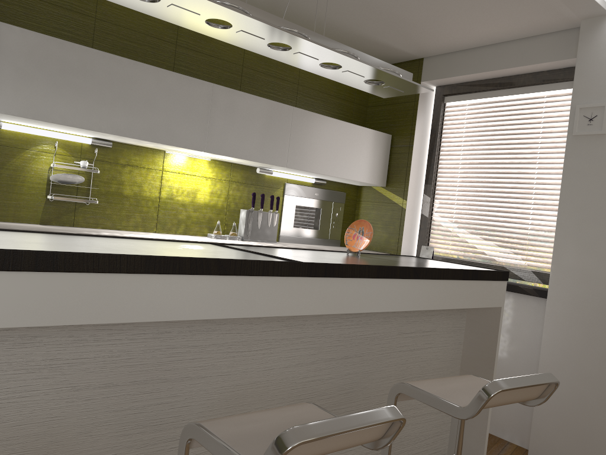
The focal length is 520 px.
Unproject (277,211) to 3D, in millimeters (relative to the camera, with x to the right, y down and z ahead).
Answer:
(-191, -116, 3890)

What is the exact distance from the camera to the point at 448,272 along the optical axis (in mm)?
2487

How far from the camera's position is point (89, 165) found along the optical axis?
316 centimetres

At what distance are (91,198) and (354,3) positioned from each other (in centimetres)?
200

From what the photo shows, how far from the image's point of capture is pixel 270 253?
220cm

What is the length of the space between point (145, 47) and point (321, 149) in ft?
4.54

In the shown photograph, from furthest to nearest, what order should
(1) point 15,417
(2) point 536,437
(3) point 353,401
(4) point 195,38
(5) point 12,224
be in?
(4) point 195,38 → (2) point 536,437 → (5) point 12,224 → (3) point 353,401 → (1) point 15,417

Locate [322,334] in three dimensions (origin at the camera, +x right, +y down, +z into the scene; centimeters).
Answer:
(8, 46, 228)

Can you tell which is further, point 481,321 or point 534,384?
point 481,321

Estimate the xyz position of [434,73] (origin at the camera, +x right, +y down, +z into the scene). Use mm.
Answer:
(1025, -1200, 4102)

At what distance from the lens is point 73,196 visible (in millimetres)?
3110

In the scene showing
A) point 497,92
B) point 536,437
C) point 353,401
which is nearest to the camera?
point 353,401

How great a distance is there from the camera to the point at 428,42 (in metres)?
3.83

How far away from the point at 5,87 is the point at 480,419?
3.00 metres

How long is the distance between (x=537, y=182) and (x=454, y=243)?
777mm

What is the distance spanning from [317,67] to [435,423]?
1.99m

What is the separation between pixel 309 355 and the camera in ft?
7.37

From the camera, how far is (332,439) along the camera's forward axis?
1.21 metres

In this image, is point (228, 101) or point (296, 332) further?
point (228, 101)

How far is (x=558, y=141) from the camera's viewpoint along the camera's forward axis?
3.51 m

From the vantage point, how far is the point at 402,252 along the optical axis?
423cm

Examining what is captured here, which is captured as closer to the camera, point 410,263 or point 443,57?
point 410,263

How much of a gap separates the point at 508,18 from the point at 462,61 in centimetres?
67
